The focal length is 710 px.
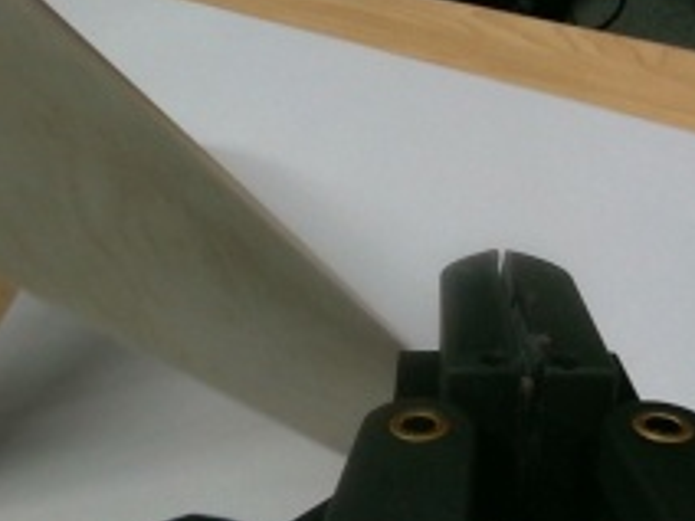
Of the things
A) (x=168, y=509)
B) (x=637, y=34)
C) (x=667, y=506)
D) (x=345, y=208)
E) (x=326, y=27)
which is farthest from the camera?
(x=637, y=34)

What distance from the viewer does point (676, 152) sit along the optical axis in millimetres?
287

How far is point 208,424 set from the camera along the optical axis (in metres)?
0.233

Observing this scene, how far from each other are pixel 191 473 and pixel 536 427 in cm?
16.6

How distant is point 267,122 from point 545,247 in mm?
161

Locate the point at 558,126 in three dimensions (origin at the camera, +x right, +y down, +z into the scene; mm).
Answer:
(96, -61, 315)

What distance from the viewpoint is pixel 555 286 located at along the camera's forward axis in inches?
3.80

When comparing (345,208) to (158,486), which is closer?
(158,486)

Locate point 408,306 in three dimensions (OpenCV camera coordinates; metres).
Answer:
(0.022, 0.017, 0.255)

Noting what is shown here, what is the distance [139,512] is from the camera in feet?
0.707

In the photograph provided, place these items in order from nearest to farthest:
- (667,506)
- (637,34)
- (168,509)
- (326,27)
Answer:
(667,506) < (168,509) < (326,27) < (637,34)

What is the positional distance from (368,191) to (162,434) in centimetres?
13.0

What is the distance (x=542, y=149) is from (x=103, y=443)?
8.15 inches

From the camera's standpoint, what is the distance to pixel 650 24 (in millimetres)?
1480

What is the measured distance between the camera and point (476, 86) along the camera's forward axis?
0.348 meters

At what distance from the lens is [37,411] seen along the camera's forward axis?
0.252 metres

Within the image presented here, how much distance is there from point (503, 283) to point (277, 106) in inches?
11.02

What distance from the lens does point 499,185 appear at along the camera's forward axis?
0.293 m

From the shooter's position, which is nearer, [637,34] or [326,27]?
[326,27]

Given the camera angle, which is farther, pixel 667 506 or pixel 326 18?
pixel 326 18

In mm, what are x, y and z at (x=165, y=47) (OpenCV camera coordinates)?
(-105, -125, 437)

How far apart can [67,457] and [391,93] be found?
0.221 meters

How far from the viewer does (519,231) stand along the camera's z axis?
0.894ft
